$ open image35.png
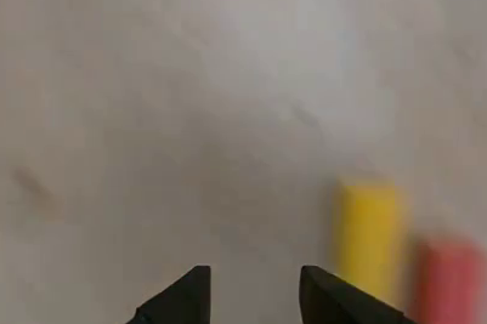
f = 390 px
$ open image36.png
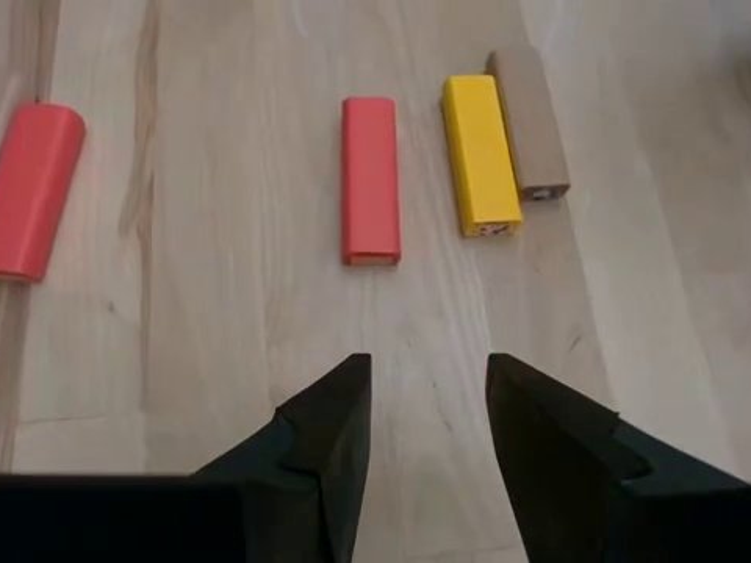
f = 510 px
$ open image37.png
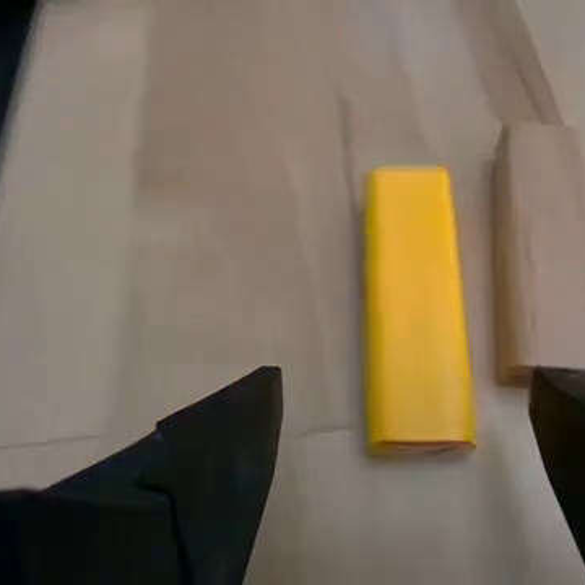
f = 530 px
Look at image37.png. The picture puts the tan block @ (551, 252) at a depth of 0.133m.
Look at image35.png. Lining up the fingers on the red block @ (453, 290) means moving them 0.095m to the right and 0.041m down.
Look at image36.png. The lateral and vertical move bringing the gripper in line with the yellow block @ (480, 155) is 0.031m to the right and 0.030m up.
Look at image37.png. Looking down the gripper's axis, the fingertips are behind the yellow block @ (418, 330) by 0.018m.
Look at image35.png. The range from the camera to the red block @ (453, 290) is 0.179m.
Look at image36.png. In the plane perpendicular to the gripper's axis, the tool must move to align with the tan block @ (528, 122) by 0.054m to the right and 0.044m up.
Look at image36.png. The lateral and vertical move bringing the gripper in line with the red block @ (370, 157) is 0.018m to the left and 0.030m up.
